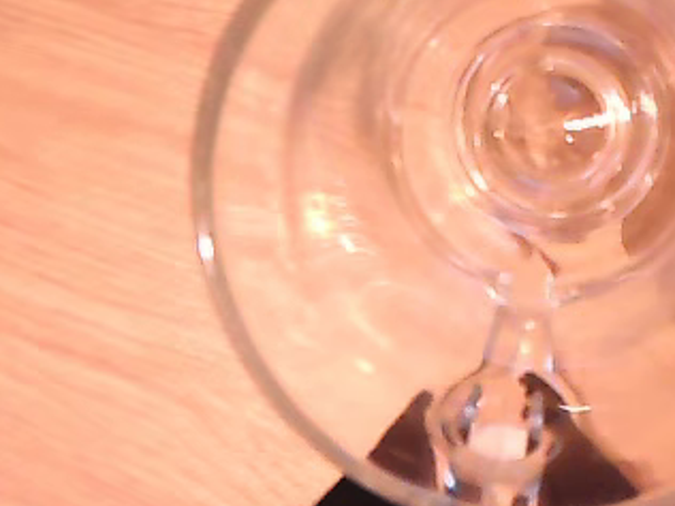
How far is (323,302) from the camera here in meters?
0.226

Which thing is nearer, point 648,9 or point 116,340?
point 648,9

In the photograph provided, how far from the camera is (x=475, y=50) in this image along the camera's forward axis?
7.77 inches

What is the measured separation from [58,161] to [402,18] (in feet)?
0.300

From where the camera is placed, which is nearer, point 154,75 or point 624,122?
point 624,122

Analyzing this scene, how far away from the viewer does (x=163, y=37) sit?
22.3 cm

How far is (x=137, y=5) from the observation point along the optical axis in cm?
22.4

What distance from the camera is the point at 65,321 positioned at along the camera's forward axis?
248 mm

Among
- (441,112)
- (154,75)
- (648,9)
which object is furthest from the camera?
(154,75)

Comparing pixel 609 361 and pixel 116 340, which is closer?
pixel 609 361

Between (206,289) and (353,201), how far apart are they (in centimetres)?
4.2

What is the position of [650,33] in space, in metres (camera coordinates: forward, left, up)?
(0.184, -0.061, 0.043)

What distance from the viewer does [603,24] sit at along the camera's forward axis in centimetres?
18.7

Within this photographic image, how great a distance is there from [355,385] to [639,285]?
69mm

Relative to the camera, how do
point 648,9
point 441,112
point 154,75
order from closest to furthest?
1. point 648,9
2. point 441,112
3. point 154,75

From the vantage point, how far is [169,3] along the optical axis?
0.724ft

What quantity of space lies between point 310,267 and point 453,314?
3.6 cm

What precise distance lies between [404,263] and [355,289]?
0.014 m

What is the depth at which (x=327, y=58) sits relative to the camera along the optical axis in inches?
8.26

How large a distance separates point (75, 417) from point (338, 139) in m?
0.099

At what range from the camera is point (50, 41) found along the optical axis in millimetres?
233

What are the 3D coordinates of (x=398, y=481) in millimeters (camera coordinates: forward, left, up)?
(104, -6, -24)

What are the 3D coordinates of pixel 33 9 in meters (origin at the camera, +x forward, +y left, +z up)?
(0.233, 0.069, 0.056)
